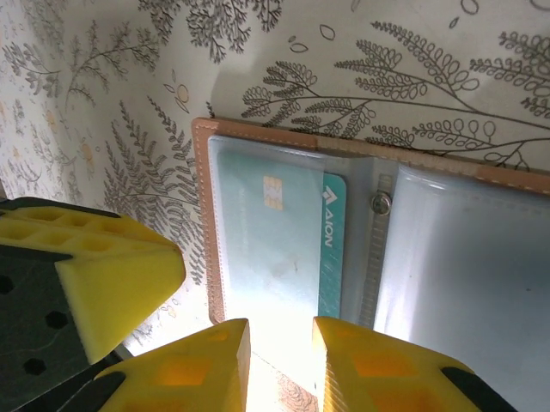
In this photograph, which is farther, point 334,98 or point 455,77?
point 334,98

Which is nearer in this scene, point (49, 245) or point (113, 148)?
point (49, 245)

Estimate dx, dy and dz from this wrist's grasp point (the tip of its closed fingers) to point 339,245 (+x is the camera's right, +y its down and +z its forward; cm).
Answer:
(1.7, -2.4, 0.5)

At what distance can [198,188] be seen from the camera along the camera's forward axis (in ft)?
0.50

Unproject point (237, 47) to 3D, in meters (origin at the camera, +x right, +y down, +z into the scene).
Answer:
(-0.014, -0.054, 0.113)

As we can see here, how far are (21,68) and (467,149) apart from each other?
31.9 centimetres

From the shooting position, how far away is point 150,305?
11.4 centimetres

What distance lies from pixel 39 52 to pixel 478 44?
0.27 meters

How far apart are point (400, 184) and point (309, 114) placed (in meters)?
0.04

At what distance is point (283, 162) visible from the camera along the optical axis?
0.10 m

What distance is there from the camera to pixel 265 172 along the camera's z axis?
10.9 cm

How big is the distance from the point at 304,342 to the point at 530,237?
8.6 cm

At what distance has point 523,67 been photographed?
0.07m

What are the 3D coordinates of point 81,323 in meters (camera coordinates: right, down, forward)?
(-0.058, 0.035, 0.099)

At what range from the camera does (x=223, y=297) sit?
6.36 inches

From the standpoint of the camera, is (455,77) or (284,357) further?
(284,357)

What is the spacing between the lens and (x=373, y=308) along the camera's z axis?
10.3 cm

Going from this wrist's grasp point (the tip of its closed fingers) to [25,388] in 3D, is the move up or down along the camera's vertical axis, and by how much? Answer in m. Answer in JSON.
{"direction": "down", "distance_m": 0.020}

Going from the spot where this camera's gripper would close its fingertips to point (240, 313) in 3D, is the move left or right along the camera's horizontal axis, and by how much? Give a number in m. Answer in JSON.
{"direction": "left", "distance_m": 0.018}

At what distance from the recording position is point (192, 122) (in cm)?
14.0

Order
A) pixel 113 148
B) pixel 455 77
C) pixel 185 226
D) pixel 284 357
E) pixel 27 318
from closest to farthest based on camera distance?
1. pixel 455 77
2. pixel 27 318
3. pixel 284 357
4. pixel 185 226
5. pixel 113 148

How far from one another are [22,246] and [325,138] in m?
0.10

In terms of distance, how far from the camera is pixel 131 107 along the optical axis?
0.17 meters

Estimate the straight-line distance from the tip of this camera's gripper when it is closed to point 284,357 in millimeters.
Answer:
59

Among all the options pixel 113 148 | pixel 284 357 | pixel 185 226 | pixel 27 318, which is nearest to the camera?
pixel 27 318

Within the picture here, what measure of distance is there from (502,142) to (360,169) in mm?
32

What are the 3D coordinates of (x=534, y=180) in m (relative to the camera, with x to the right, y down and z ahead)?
(0.055, -0.005, 0.071)
